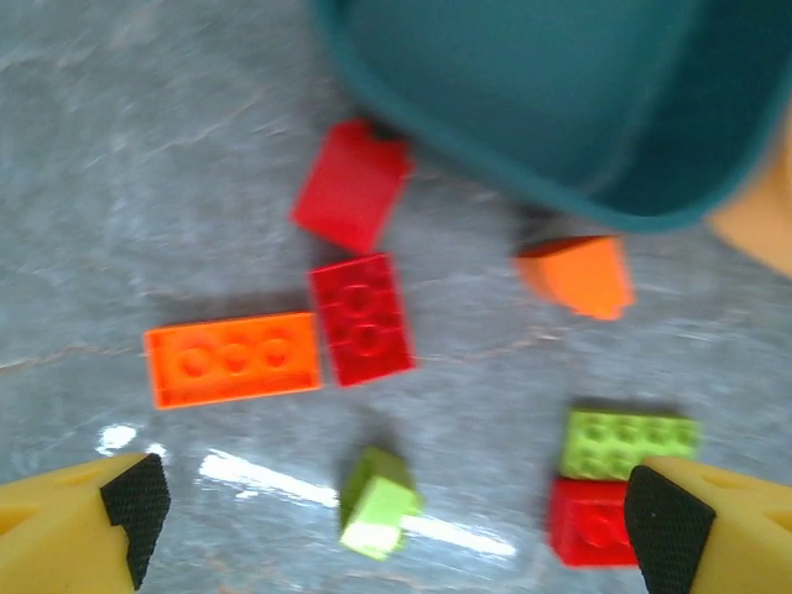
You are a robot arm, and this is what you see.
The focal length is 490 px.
The real-world distance between the red brick seen at (360, 318) and the small green brick seen at (378, 504) is approximately 7 centimetres.
The distance between the lens and the red brick seen at (360, 318) is 19 centimetres.
In real life, the long orange brick seen at (232, 358) is about 6 centimetres long.
Side to side, the width of the long orange brick seen at (232, 358) is about 3 centimetres.
